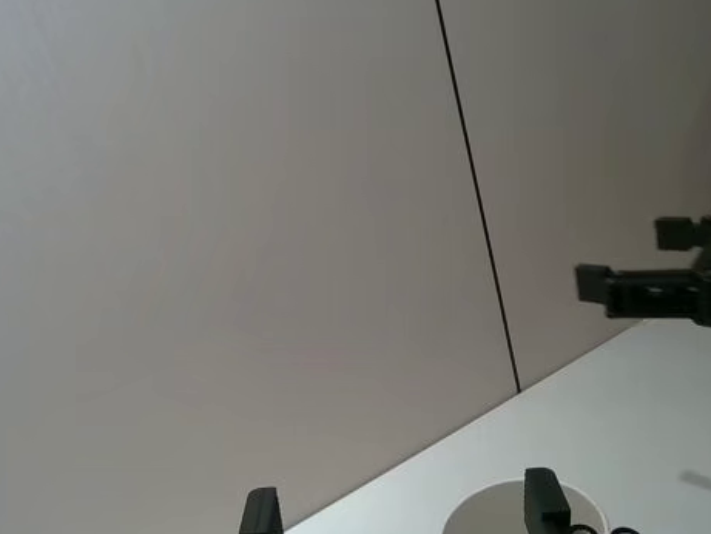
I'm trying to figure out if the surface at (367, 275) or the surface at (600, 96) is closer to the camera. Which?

The surface at (367, 275).

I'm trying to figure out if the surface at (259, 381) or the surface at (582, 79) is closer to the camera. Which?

The surface at (259, 381).

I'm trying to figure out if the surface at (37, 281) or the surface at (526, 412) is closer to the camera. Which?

The surface at (37, 281).

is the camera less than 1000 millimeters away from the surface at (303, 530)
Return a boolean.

True

